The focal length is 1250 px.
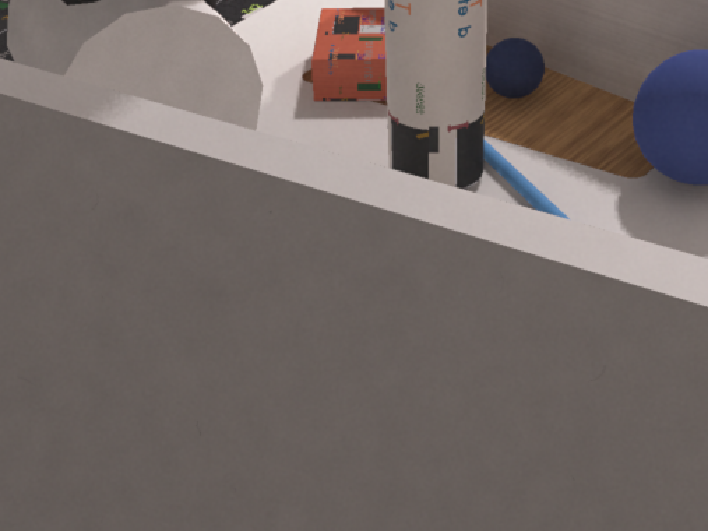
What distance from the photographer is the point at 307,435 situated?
0.415 m

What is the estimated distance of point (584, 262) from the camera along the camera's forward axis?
1.048 ft

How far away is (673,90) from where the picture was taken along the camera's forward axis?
644 millimetres

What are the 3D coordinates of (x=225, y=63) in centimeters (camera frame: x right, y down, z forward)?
(-5.8, -9.2, 56.5)

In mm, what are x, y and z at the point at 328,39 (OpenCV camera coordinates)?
(-16, -144, 793)

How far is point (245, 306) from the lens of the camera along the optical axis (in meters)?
0.399

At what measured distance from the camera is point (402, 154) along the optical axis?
2.210 ft

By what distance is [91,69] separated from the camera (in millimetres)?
539

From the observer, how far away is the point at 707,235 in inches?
25.27

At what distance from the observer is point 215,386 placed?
16.92 inches

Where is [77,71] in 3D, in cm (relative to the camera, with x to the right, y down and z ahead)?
(-11.9, -8.3, 53.7)

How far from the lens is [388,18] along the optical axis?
25.15 inches
